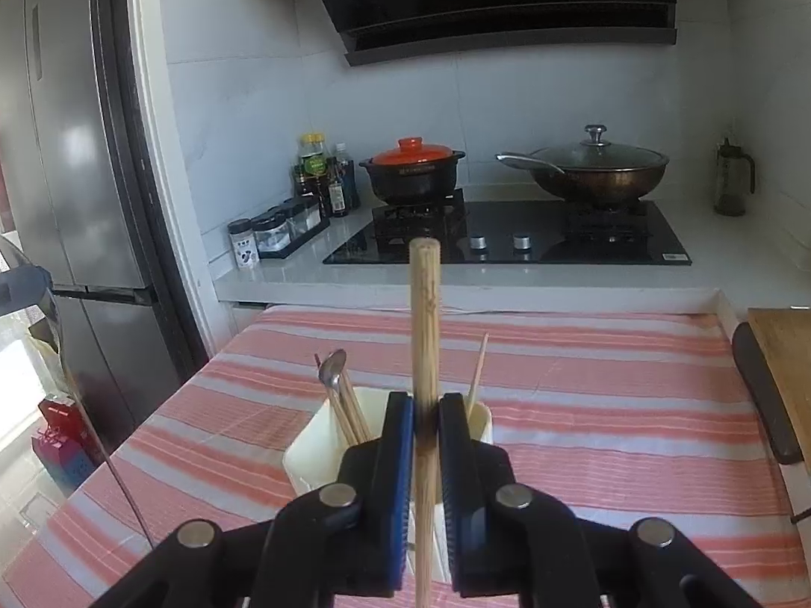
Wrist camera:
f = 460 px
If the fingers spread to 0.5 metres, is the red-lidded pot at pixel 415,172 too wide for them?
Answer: no
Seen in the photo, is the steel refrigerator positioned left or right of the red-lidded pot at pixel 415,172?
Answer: left
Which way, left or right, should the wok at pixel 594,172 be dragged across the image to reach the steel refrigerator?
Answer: left
